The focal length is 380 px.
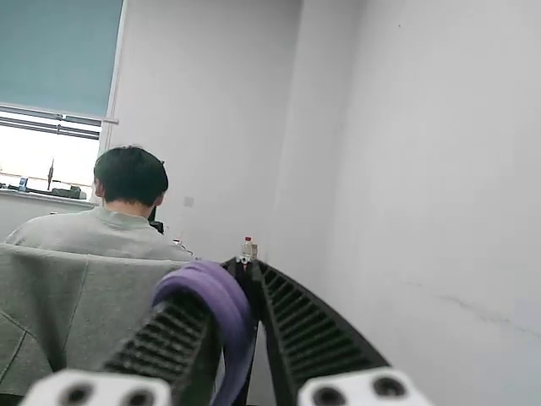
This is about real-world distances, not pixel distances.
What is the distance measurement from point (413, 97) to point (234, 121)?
1.15 metres

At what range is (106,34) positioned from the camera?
216.6cm

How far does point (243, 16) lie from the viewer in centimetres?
219.2

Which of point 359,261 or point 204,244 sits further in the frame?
point 204,244

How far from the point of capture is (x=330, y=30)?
2.05 meters

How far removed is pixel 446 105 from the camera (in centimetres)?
102.1

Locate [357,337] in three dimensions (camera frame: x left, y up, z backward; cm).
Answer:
(-2.2, -3.2, -9.1)

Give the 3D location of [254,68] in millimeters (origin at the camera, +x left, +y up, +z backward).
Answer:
(62, 747, -2176)

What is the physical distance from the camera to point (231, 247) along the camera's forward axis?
2.15 meters

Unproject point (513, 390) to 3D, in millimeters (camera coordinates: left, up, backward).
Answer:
(-418, -320, -638)

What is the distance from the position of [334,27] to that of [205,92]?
0.78m

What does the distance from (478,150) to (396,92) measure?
0.58 meters

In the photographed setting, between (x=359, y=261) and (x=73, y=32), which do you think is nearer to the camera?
(x=359, y=261)

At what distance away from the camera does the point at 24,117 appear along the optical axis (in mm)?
2156

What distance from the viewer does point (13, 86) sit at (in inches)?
84.43

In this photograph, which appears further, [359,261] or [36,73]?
[36,73]

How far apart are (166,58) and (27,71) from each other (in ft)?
2.56

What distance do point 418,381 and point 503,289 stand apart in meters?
0.35

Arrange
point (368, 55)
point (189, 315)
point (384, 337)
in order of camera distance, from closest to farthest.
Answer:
point (189, 315)
point (384, 337)
point (368, 55)

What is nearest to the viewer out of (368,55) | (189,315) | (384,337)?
(189,315)

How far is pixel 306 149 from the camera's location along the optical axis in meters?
2.00

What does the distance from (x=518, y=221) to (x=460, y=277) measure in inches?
7.54

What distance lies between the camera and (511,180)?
736mm
